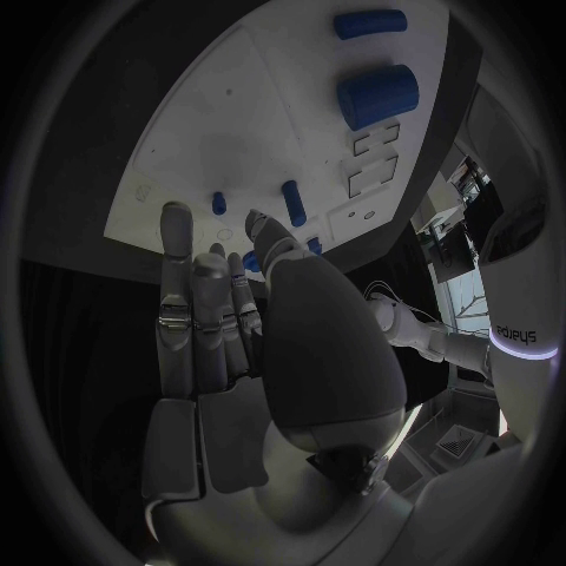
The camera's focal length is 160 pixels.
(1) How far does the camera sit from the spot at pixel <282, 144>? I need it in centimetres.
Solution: 11.1
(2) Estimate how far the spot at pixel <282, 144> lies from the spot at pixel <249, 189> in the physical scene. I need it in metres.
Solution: 0.048
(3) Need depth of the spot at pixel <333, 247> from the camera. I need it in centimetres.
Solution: 36.7
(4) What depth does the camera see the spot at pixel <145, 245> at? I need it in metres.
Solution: 0.165
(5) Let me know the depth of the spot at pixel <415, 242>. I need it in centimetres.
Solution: 116.4
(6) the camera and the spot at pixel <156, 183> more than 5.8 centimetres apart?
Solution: Yes.
